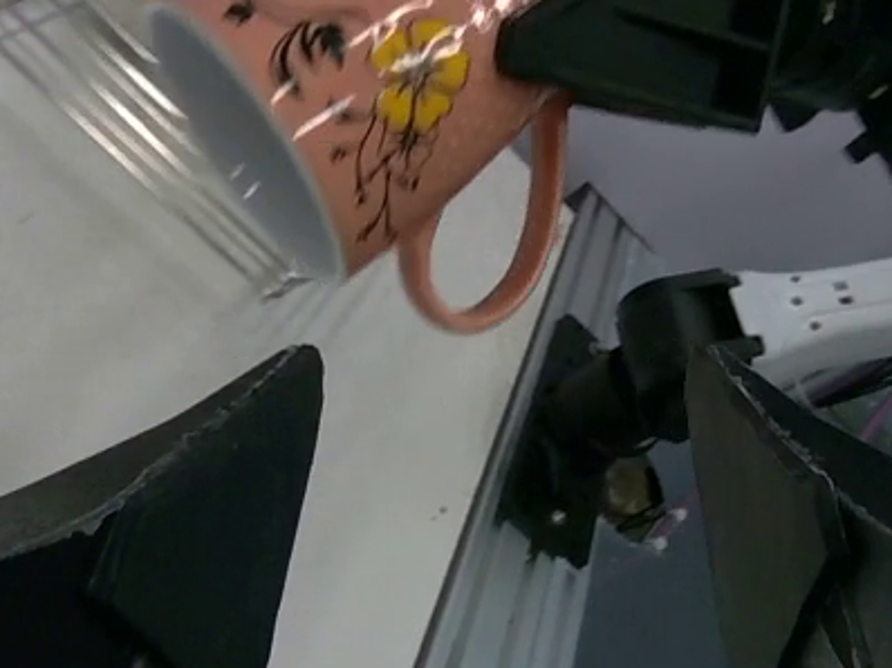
1. Tell me the gap between the fingertips and the mug @ (332, 77). Measure in cm. Reply in plain English.
9 centimetres in a straight line.
